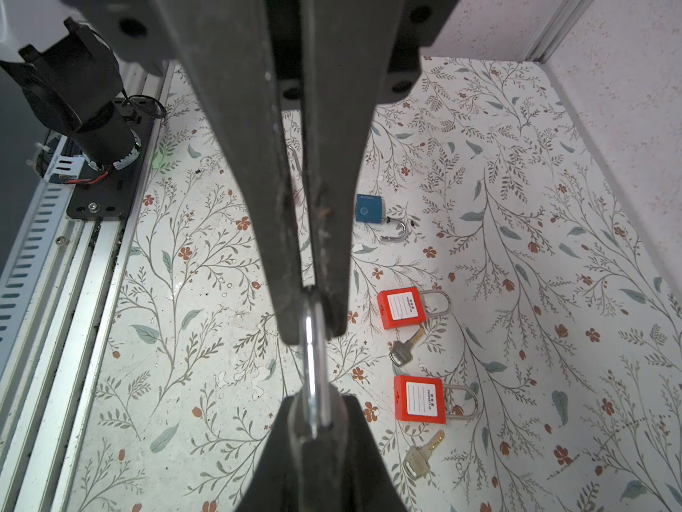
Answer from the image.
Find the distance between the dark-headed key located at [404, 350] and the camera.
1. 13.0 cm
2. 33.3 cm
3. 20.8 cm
2.
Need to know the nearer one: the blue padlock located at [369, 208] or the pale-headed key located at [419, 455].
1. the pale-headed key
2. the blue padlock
1.
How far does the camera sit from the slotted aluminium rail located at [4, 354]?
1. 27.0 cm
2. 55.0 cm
1.
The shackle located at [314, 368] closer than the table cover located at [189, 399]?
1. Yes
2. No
1.
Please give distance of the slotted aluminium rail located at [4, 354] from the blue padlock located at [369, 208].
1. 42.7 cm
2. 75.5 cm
1.
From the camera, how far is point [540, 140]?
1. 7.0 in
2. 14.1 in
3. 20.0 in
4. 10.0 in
3.
